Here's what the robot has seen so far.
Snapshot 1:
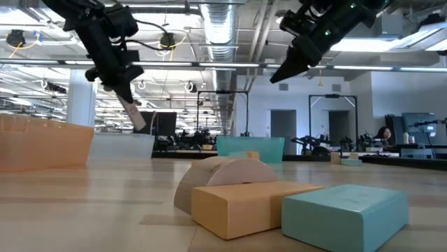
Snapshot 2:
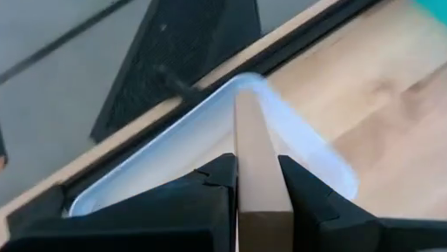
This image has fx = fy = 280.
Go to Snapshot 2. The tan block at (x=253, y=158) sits 10.1 cm from the camera.
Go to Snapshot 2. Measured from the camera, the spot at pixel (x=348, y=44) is 29.8 cm away.
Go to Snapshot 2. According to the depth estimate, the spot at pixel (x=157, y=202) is 6.0 cm from the camera.
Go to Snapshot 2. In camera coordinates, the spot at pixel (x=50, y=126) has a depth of 139.3 cm.
